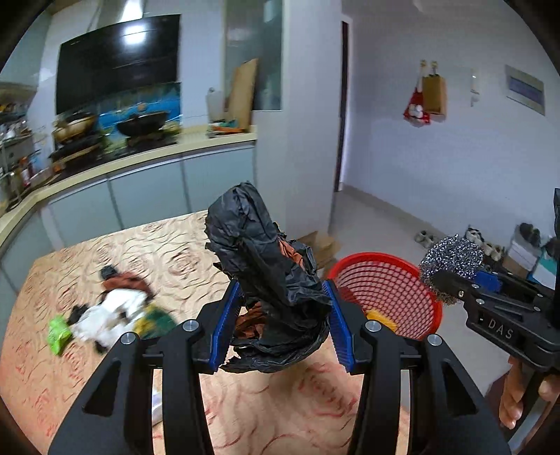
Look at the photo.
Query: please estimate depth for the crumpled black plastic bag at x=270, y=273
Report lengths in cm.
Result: 9.2 centimeters
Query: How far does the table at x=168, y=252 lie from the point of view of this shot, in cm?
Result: 37.0 centimeters
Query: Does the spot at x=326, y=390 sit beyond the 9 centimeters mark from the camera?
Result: yes
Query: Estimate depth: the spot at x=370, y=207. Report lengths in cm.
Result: 209.8 centimeters
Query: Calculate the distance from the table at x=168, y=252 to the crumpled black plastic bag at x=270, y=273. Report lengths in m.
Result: 0.347 meters
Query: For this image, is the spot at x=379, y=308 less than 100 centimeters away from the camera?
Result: yes
